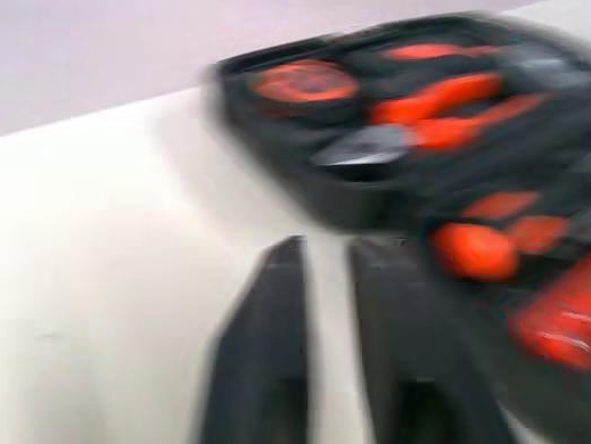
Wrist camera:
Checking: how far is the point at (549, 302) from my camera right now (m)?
0.147
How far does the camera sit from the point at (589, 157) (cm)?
20.7
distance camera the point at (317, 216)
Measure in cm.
18.8
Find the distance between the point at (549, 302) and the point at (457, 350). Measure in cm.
10.2
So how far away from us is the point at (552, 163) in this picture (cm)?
20.0
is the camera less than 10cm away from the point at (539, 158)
no
